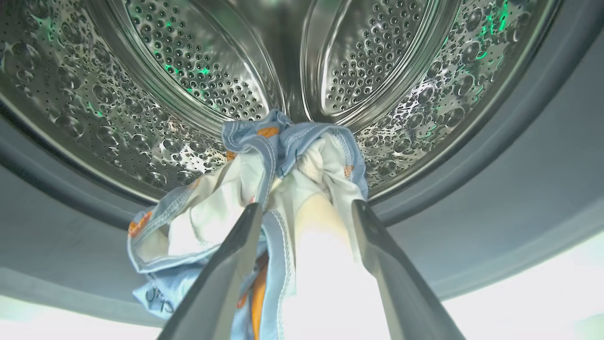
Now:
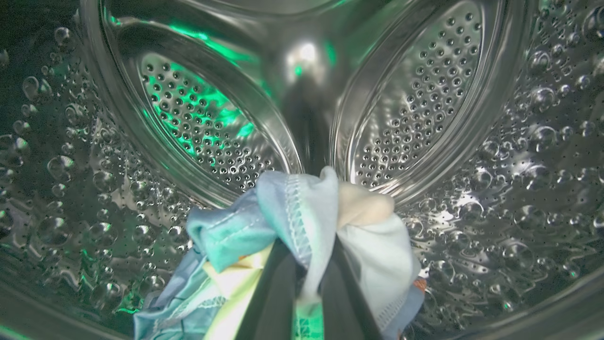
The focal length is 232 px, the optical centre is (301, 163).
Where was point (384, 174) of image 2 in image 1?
[350, 97]
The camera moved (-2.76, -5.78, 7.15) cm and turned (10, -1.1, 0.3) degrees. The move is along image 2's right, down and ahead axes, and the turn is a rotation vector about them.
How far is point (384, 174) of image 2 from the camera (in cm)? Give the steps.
In image 1: (350, 97)
Lens distortion: small
Without the rotation = (350, 97) rotated by (-10, 1.1, -0.3) degrees = (353, 139)
Shift in y = 139 - 174 = -35 px
Pixels from centre = 139 - 163 = -24 px
Depth = (focal length * move down - pixels from centre * move ahead) / shift = (232 * (-5.78) - (-24) * 7.15) / (-35) = (-1340.96 - (-171.6)) / (-35) = -1169.36 / (-35) = 33.4 cm
